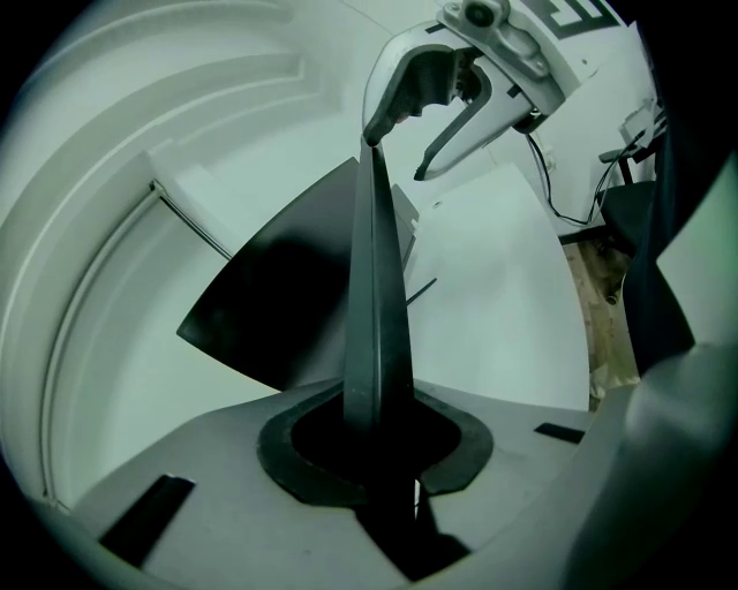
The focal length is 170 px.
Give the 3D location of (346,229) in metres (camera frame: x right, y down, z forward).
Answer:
(-0.054, -0.161, 0.420)

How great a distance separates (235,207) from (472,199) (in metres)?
0.98

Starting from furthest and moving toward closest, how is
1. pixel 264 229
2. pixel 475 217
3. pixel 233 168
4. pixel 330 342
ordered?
pixel 475 217 → pixel 233 168 → pixel 330 342 → pixel 264 229

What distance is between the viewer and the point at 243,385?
21.42 inches

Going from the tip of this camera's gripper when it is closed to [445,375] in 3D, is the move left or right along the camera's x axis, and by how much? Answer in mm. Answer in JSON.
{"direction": "right", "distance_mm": 170}

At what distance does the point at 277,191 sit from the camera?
0.53 meters

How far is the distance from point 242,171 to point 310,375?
68.9 cm

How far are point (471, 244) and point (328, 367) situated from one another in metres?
0.60

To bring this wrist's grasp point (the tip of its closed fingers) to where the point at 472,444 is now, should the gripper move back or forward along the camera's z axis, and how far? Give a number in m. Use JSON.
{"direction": "back", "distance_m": 0.069}

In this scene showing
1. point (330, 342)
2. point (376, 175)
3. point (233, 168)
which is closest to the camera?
point (376, 175)

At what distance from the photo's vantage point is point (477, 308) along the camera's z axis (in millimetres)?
409

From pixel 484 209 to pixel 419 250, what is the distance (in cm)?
34.2

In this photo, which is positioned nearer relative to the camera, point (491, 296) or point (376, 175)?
point (376, 175)

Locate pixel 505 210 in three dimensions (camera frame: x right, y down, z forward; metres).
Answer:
(0.524, -0.321, 0.528)

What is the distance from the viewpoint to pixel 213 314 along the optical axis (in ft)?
0.71

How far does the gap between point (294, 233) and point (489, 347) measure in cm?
47.9

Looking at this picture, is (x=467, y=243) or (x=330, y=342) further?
(x=467, y=243)

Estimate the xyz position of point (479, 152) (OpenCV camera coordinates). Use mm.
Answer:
(613, -785, 712)

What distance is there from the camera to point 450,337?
0.42 meters

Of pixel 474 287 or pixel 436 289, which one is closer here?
pixel 474 287

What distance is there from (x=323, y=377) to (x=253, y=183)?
0.65 m

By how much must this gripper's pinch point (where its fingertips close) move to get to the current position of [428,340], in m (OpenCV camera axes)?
(0.157, 0.074, 0.346)

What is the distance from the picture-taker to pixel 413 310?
0.56 meters

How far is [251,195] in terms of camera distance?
0.47 metres

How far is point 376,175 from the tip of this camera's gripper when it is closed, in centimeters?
14.4

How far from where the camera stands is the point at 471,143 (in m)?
0.08

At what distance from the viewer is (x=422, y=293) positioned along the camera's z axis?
0.58 meters
